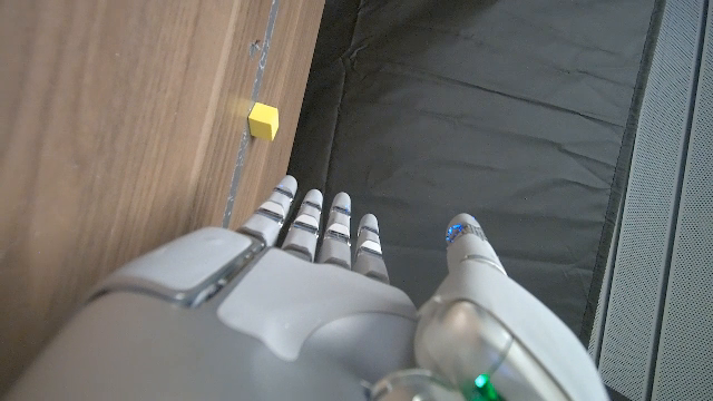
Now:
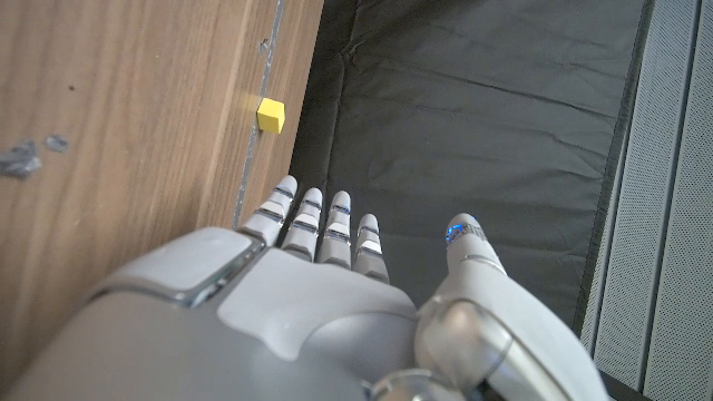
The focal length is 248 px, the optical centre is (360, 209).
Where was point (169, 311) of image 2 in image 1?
on the gripper
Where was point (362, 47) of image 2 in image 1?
[364, 51]
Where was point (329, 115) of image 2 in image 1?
[328, 120]
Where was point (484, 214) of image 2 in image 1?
[488, 224]
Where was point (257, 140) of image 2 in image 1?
[249, 147]
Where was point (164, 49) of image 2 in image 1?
[127, 47]
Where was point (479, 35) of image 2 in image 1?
[484, 40]
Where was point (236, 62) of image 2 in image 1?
[223, 64]
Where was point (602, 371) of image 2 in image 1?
[607, 386]
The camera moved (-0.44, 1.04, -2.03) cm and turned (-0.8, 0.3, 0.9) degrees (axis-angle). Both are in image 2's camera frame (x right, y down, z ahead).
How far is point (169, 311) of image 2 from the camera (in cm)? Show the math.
In image 1: it moves with the camera, so can't triangulate
Depth ≈ 5.2 cm
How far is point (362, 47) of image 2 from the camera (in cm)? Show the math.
In image 1: (364, 51)
Lens distortion: small, but non-square pixels can throw off triangulation
Depth ≈ 60.1 cm
